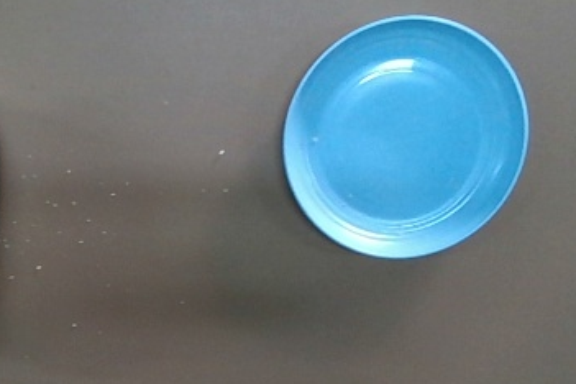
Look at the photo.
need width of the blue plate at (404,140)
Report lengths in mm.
roughly 197 mm
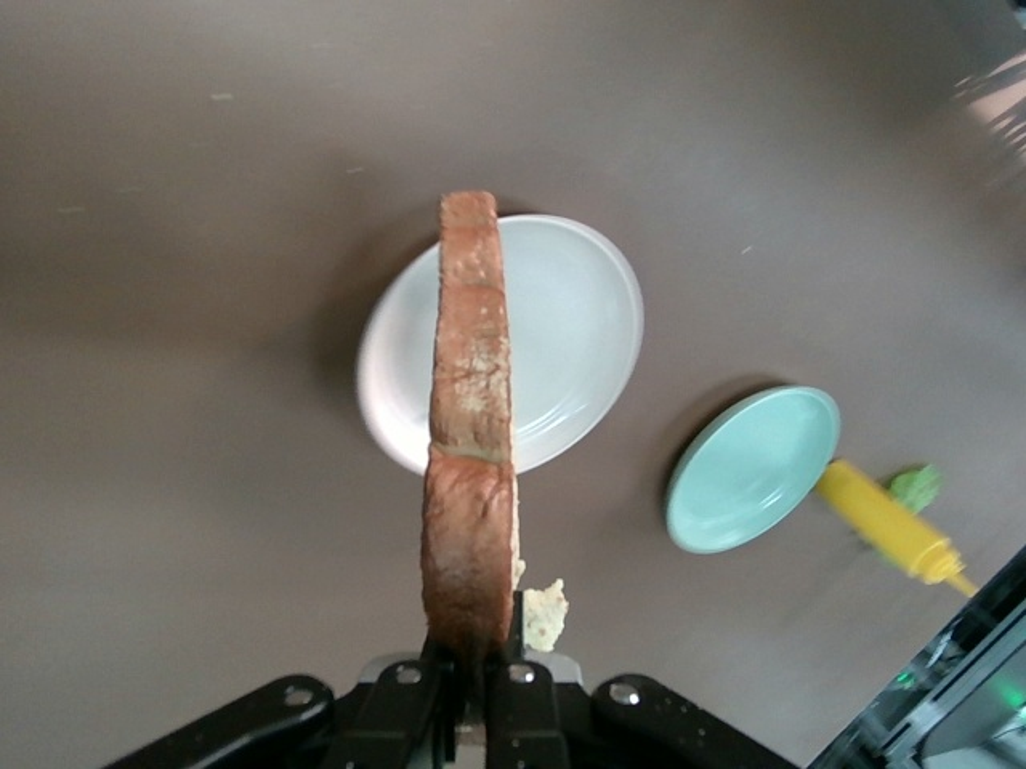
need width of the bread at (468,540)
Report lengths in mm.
roughly 17 mm
